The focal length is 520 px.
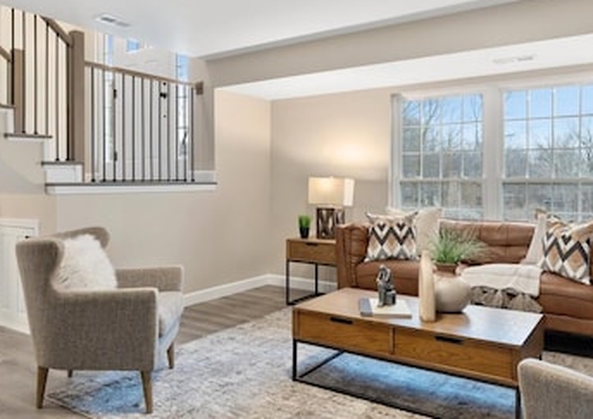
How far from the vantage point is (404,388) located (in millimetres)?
3004

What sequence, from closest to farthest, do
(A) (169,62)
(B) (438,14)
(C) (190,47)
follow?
(B) (438,14), (C) (190,47), (A) (169,62)

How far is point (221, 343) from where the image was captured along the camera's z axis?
374cm

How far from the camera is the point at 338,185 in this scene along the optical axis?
513cm

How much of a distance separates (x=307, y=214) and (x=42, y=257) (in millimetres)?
3494

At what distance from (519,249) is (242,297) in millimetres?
2624

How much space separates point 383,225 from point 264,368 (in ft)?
6.02

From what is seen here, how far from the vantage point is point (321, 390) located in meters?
2.95

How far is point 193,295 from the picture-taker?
16.3ft

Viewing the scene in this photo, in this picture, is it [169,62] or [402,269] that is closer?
[402,269]

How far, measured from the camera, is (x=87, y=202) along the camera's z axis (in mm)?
3932

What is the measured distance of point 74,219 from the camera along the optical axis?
12.6 feet

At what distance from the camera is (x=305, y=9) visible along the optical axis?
3804 mm

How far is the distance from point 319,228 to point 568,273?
2.30m

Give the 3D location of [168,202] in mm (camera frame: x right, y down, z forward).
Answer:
(-1187, -63, 4670)

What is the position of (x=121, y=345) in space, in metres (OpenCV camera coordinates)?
(-0.90, 0.70, 2.60)

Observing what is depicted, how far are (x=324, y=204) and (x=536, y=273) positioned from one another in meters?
2.04

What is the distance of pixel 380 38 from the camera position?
4.26 metres

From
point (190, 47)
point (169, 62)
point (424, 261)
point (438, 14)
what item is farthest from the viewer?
point (169, 62)

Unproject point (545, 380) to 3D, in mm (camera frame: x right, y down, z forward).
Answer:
(729, 503, 1581)

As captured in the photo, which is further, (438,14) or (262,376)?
(438,14)

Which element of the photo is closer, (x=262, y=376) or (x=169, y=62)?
(x=262, y=376)

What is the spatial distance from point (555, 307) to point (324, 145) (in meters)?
2.84
